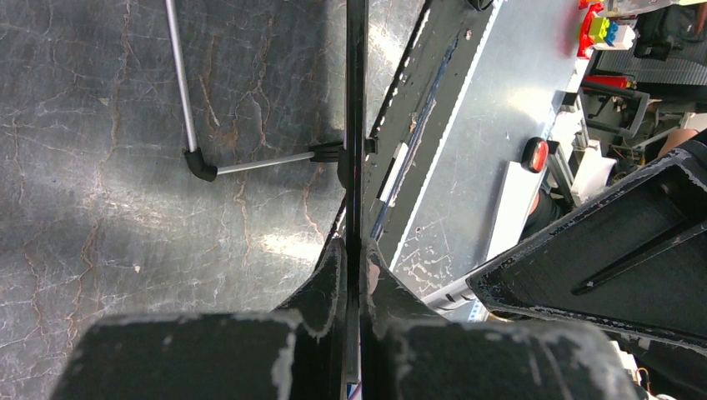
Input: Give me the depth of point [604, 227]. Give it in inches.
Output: About 5.0 in.
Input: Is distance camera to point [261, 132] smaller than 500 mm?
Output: Yes.
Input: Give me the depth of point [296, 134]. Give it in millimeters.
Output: About 296 mm.
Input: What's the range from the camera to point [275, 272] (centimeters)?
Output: About 32.2 cm.
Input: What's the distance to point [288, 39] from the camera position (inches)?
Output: About 10.5 in.
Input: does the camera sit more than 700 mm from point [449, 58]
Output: No.
